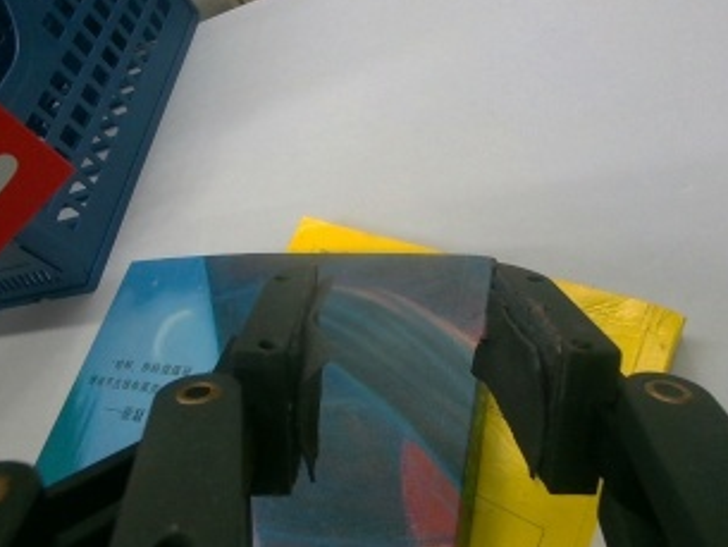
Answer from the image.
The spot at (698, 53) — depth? 8.1 inches
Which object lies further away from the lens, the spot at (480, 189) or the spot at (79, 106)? The spot at (79, 106)
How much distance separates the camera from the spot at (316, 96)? 11.6 inches
